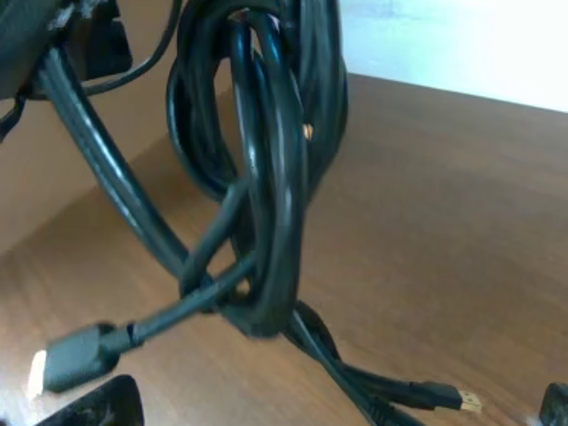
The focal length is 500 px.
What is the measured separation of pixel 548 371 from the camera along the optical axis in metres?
0.40

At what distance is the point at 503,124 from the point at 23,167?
0.78 metres

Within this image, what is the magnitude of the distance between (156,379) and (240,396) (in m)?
0.12

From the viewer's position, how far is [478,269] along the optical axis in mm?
501

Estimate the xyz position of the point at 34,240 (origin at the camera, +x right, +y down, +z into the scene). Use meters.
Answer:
(-0.432, 0.049, 0.922)

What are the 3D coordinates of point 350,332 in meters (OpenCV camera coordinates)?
(0.070, 0.125, 0.511)

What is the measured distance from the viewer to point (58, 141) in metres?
0.92

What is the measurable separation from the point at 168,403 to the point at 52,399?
16.8 cm

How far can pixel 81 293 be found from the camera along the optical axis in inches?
29.49

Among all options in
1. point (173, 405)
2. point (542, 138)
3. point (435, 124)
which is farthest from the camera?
point (435, 124)

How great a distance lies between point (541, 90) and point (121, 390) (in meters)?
0.69

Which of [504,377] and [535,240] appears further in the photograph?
[535,240]

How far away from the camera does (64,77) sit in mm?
157

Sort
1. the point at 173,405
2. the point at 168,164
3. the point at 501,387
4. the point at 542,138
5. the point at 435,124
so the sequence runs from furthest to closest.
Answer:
the point at 168,164, the point at 435,124, the point at 542,138, the point at 173,405, the point at 501,387

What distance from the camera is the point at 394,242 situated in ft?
1.90

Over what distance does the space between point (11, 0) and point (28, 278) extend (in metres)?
0.79

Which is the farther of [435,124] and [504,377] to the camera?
[435,124]

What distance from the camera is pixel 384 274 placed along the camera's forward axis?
550 mm

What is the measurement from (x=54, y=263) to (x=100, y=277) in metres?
0.12

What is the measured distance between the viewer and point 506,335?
436 mm

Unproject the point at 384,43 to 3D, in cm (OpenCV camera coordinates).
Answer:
(16.7, -28.0, 81.6)

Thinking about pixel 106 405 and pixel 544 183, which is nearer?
pixel 106 405

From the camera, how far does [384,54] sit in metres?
0.83
